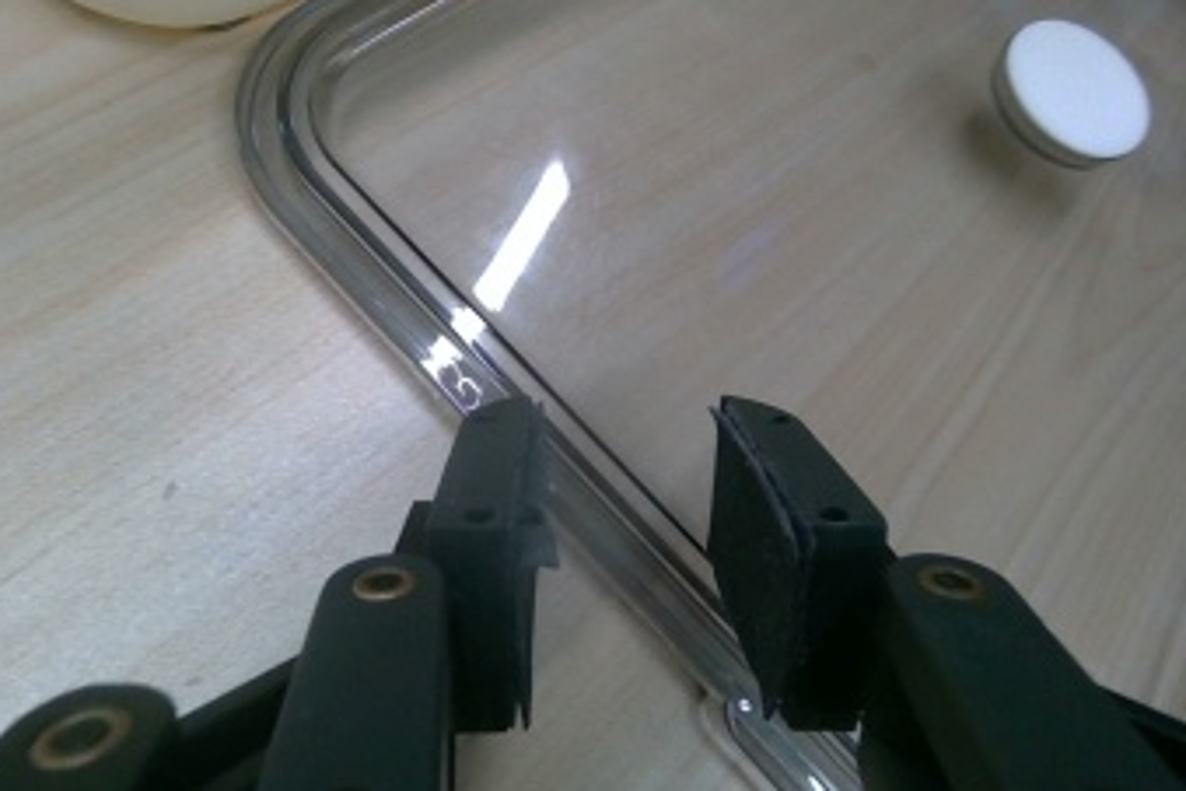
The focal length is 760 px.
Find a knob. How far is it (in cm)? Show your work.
Location: (1072, 89)
Edges: (1012, 36), (1129, 153)
Apparent span = √((1129 - 1012)² + (153 - 36)²) = 165 px
Physical span ≈ 3.7 cm
Depth = focal length × physical span / apparent span = 760 × 3.7 / 165 = 17.0 cm
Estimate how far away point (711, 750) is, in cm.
11.0
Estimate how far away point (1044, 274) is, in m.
0.17
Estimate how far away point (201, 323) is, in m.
0.11
